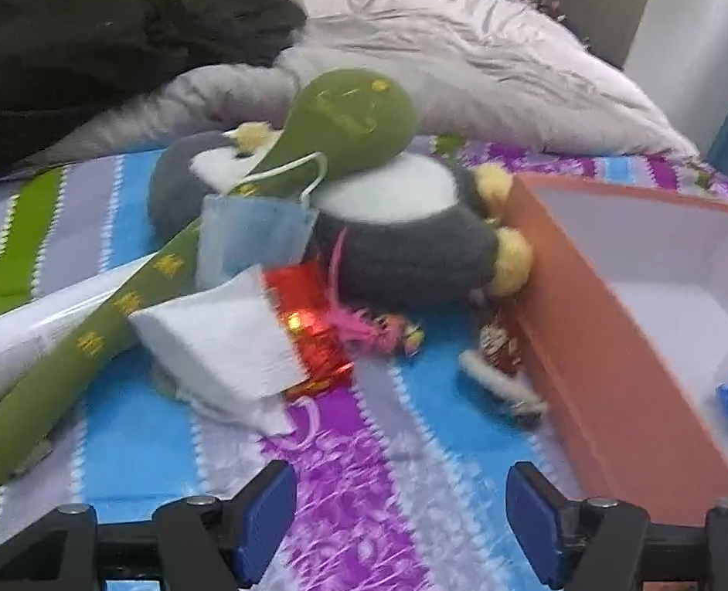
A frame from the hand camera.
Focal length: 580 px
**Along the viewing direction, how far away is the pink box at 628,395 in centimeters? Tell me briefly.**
About 32.8 centimeters.

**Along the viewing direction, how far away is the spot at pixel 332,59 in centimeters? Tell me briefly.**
About 68.0 centimeters.

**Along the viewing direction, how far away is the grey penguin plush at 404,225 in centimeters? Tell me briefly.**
About 42.4 centimeters.

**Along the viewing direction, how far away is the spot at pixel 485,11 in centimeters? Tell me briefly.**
About 119.1 centimeters.

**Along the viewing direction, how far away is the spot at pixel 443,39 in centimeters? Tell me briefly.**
About 98.3 centimeters.

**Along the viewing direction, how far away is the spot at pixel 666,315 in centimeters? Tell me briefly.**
About 55.1 centimeters.

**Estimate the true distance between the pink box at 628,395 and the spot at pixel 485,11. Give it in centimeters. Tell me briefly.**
About 112.6 centimeters, straight-line.

